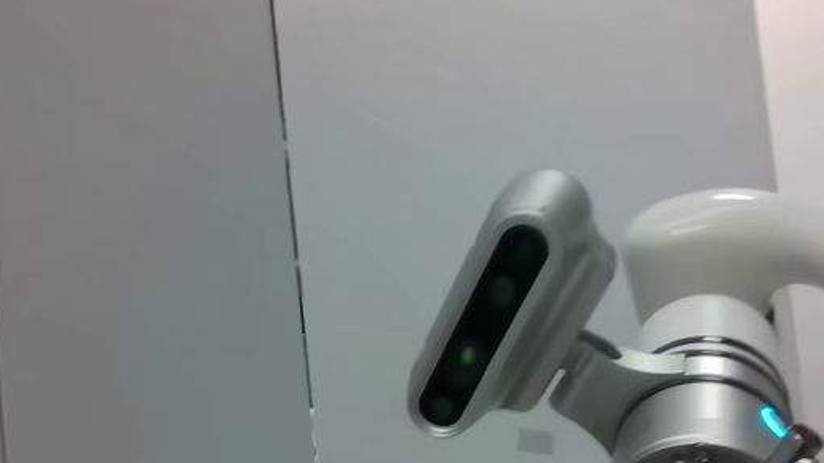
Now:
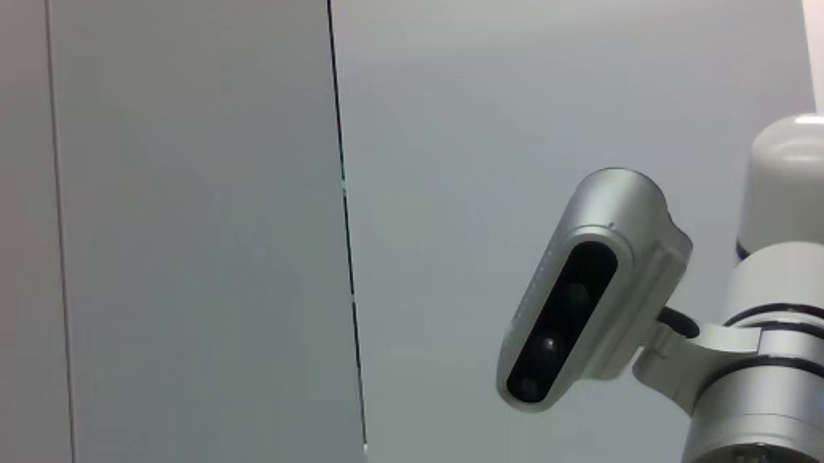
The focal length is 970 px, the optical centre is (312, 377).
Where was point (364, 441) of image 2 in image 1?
[310, 406]
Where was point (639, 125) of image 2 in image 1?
[584, 80]
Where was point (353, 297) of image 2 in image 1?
[297, 262]
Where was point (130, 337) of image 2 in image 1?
[62, 307]
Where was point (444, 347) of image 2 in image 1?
[391, 310]
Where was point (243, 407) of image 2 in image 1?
[185, 377]
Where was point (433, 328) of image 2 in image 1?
[379, 291]
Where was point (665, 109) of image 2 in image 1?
[609, 63]
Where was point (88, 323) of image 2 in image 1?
[16, 292]
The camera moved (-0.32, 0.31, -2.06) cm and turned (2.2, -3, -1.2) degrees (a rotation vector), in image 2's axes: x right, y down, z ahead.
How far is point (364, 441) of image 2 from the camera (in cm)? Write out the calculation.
In image 1: (310, 406)
Lens distortion: small
Without the rotation = (310, 406) rotated by (-2.2, 3, 1.2) degrees = (360, 444)
Disparity in x = 360 - 364 = -4 px, too small to triangulate
Depth: about 93.5 cm
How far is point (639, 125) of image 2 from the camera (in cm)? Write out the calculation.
In image 1: (584, 80)
Lens distortion: small
Without the rotation = (584, 80) rotated by (-2.2, 3, 1.2) degrees = (642, 122)
Disparity in x = 642 - 639 = 3 px, too small to triangulate
Depth: about 83.4 cm
